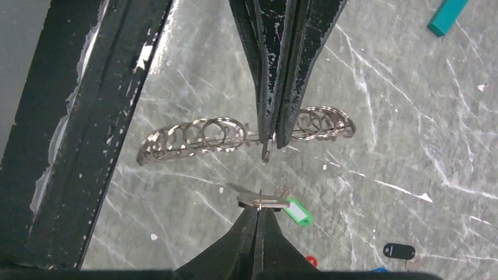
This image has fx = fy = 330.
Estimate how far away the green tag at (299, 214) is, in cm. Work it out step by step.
True size: about 3.9 cm
Opposite edges: (290, 205), (309, 224)
Size in the image = sqrt((309 - 290)^2 + (224 - 205)^2) = 27 px
Distance = focal length * true size / size in the image = 330 * 3.9 / 27 = 47.7 cm
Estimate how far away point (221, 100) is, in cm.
42.4
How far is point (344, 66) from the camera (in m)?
0.444
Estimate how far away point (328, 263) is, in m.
0.480
